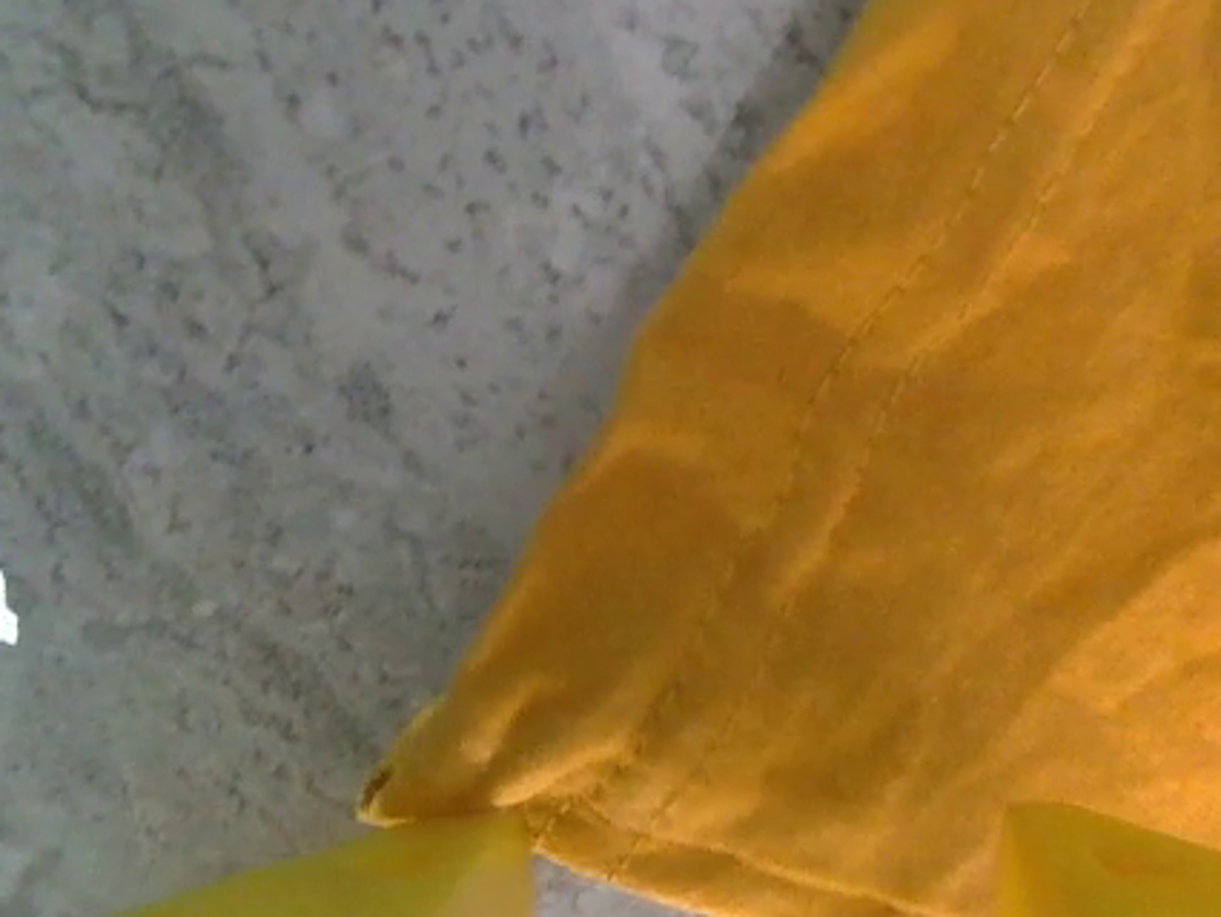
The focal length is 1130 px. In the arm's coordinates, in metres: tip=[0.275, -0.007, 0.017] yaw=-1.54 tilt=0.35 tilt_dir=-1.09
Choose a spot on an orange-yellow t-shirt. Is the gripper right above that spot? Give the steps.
Orange-yellow t-shirt: at (1104, 328)
Spot straight below the gripper: (749, 843)
Gap right in the image ≈ 0.031 m
Gap up in the image ≈ 0.043 m
Image right, in the arm's axes = (cos(yaw), sin(yaw)) = (cos(-1.54), sin(-1.54)) = (0.031, -1.000)
Image up, in the arm's axes = (-sin(yaw), cos(yaw)) = (1.000, 0.031)
Move = gap right × image right + gap up × image up = 0.031 × (0.031, -1.000) + 0.043 × (1.000, 0.031) = (0.044, -0.030) m
New position = tip + move = (0.275, -0.007) + (0.044, -0.030) = (0.319, -0.037) m
Length of the move = √(0.044² + (-0.030)²) = 0.053 m
Lined up (within 0.02 m)? 0.053 ≥ 0.02, so no
